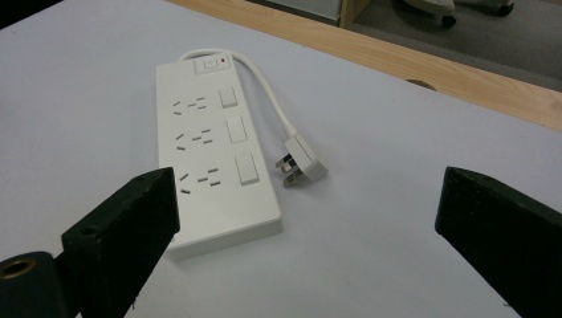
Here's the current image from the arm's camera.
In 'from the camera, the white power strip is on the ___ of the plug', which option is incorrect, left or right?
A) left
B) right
B
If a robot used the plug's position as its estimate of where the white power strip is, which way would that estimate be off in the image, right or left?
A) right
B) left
A
